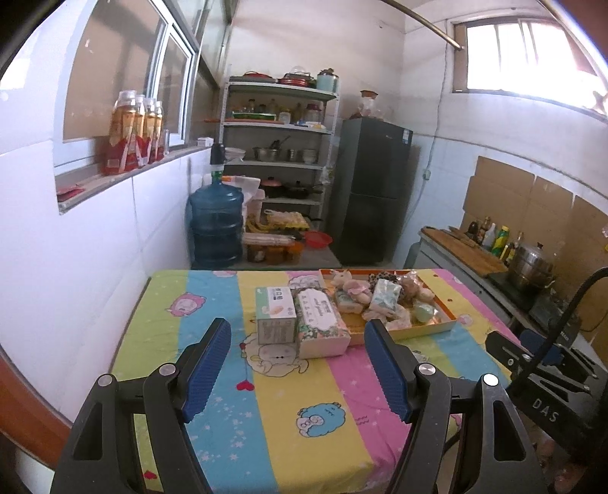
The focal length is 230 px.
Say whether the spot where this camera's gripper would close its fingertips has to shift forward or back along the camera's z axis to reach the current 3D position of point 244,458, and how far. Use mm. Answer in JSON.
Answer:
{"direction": "forward", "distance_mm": 83}

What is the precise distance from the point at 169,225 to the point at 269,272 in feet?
1.389

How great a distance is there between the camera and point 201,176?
1256 millimetres

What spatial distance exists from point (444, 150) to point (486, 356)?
1.967 meters

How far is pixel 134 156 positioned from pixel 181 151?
1.828 feet

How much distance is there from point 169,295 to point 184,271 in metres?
0.103

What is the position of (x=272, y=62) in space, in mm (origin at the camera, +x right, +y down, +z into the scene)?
(-273, -1944, 1681)

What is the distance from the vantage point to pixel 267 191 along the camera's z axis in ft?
6.957

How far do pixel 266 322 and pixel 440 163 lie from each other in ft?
7.060

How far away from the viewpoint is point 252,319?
1.478 ft

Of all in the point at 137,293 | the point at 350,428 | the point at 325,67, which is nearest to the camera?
the point at 350,428

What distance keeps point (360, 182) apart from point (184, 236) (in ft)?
5.265

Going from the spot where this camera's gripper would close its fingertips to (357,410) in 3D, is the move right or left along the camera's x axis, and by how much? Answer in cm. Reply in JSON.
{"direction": "right", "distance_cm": 8.7}

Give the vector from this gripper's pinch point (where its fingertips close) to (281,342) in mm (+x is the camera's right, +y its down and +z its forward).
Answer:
(-33, 114, 271)

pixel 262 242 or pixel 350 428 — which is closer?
pixel 350 428

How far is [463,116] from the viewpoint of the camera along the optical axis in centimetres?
134.5

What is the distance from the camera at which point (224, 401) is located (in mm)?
286

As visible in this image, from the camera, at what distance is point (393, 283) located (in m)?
0.477

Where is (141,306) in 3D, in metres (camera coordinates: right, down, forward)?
(-0.350, 0.102, 0.423)

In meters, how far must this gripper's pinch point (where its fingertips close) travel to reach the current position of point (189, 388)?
0.075

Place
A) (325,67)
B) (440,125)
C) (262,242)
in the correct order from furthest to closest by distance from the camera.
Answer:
(325,67) > (440,125) > (262,242)

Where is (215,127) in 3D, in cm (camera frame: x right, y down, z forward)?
(-75.7, -118.4, 175.6)

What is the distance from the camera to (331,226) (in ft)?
8.014

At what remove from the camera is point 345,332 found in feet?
1.227

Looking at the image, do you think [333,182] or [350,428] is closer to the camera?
[350,428]

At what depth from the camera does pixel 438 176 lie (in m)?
1.785

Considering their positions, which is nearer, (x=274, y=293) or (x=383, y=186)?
(x=274, y=293)
